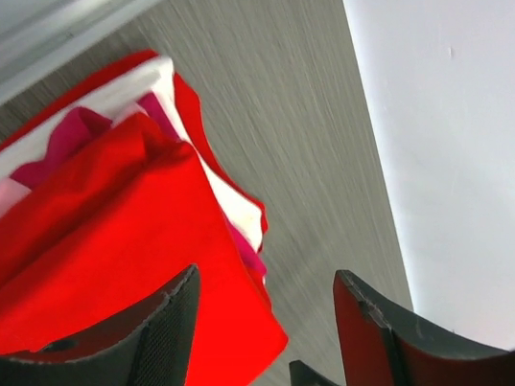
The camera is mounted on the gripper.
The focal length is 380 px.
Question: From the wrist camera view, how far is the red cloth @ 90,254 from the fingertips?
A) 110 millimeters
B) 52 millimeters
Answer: A) 110 millimeters

